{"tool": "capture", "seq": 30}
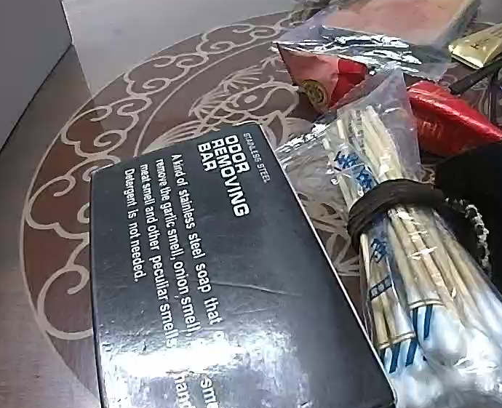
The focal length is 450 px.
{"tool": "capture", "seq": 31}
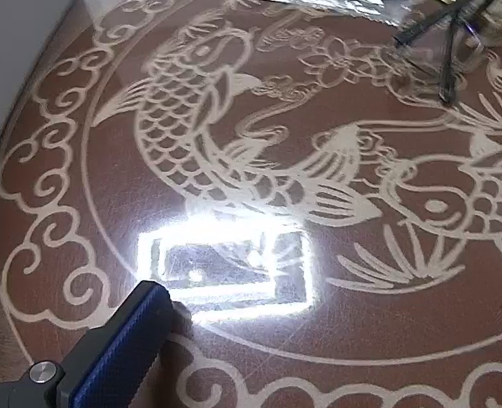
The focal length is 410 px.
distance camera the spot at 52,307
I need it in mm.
131

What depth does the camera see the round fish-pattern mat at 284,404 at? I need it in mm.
103

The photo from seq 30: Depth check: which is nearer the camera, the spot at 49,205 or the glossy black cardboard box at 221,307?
glossy black cardboard box at 221,307

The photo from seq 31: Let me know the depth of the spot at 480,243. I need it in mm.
114

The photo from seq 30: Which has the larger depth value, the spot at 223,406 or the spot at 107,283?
spot at 107,283

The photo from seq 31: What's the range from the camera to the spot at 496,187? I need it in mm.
122

